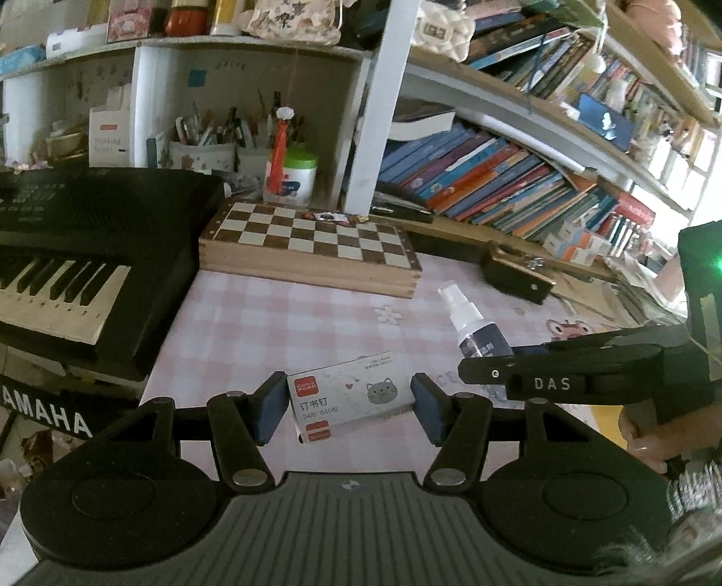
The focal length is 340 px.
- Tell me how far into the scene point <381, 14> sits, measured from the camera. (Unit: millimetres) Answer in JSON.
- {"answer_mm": 360}
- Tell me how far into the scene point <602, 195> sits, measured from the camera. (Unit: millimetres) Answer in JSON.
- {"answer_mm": 627}
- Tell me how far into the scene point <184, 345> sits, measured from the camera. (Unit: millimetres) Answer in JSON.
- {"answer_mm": 304}
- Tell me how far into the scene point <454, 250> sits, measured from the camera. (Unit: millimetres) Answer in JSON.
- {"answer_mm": 595}
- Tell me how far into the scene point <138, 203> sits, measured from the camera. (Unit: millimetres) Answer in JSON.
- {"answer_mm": 404}
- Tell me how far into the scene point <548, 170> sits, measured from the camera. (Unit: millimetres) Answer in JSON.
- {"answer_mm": 572}
